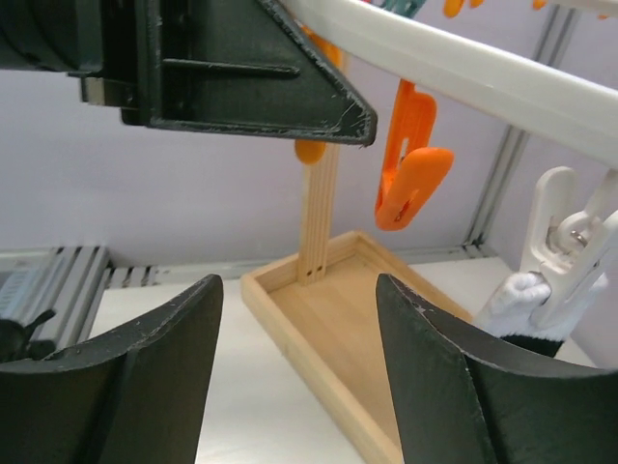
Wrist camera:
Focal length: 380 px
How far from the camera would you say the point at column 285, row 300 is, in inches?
I'd estimate 23.2 inches.
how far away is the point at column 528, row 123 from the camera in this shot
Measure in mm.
I'd say 104 millimeters.
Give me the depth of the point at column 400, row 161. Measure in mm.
135 millimeters.
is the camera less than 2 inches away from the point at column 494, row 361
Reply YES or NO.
NO
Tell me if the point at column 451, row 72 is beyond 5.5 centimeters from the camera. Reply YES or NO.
YES
